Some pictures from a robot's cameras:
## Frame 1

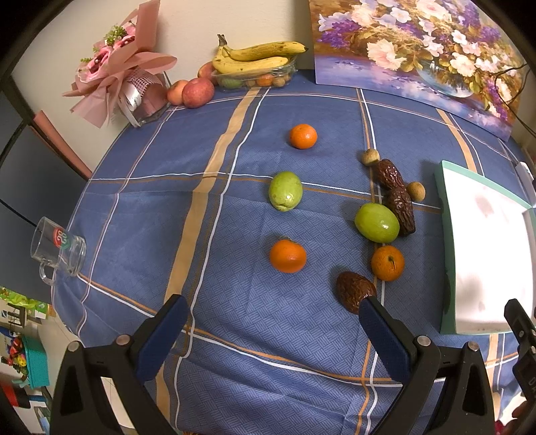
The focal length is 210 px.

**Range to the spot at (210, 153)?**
30.0 cm.

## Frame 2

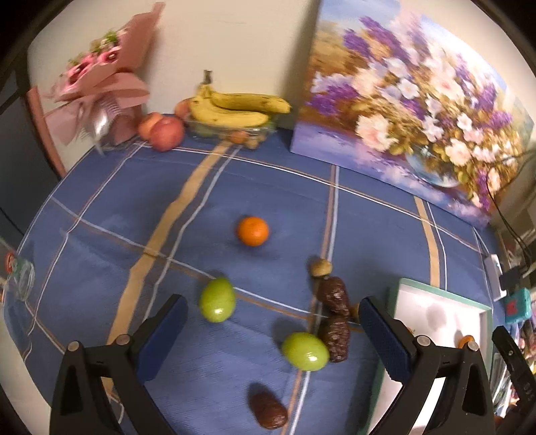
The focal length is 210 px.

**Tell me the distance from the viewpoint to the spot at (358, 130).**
32.4 cm.

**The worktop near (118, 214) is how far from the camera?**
27.0 cm.

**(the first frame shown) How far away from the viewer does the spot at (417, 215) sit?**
20.9 cm.

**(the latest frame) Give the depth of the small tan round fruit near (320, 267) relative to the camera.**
24.4 cm.

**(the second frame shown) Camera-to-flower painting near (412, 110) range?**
25.9 cm.

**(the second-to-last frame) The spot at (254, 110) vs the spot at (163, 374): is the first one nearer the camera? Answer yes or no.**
No.

